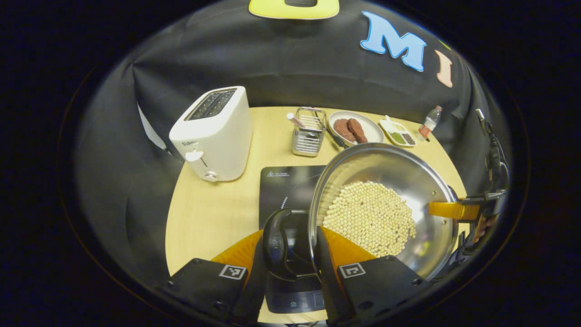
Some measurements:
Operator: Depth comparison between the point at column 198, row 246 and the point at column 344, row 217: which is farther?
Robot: the point at column 198, row 246
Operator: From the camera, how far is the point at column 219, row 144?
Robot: 24.1 centimetres
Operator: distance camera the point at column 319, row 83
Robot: 47.7 centimetres
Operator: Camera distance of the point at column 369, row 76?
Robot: 42.2 centimetres
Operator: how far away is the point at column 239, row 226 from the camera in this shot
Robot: 27.4 centimetres
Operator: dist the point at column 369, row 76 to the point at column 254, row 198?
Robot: 65.5 centimetres
